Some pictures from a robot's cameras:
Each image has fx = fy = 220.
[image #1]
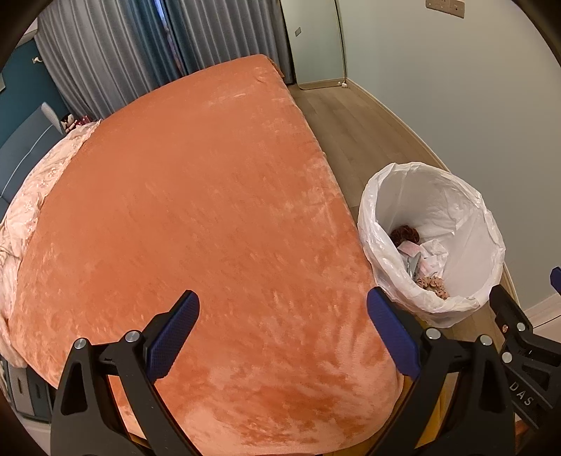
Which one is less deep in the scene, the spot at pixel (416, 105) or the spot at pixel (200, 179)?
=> The spot at pixel (200, 179) is closer.
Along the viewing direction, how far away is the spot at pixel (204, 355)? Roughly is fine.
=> It's about 227 millimetres away.
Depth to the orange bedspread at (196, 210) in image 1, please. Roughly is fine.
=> Its depth is about 368 millimetres.
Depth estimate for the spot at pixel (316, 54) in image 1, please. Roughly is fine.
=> It's roughly 1496 millimetres from the lens.
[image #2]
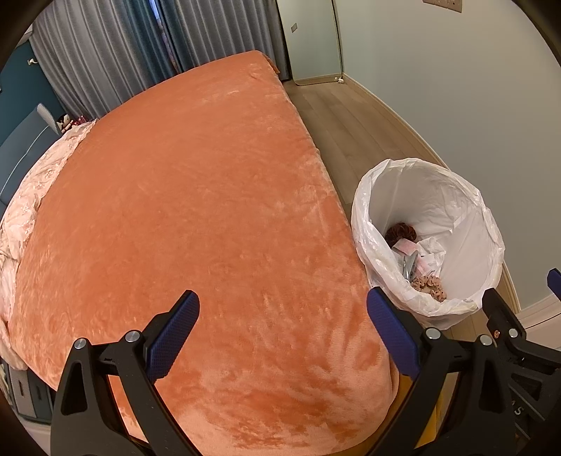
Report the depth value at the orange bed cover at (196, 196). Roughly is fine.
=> It's roughly 375 millimetres from the lens.
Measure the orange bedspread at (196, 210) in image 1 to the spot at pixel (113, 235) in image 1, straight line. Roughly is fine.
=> roughly 235 millimetres
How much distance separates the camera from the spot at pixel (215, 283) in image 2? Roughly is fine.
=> I'd estimate 275 millimetres.
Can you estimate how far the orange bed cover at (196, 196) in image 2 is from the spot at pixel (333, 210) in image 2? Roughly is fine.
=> Around 242 millimetres.
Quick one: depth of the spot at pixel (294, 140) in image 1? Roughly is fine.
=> The spot at pixel (294, 140) in image 1 sits about 441 millimetres away.
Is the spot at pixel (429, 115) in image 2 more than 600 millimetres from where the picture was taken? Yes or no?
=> yes
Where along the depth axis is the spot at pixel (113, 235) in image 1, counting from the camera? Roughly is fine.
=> Its depth is about 381 millimetres.
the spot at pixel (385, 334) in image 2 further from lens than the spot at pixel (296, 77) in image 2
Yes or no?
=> no
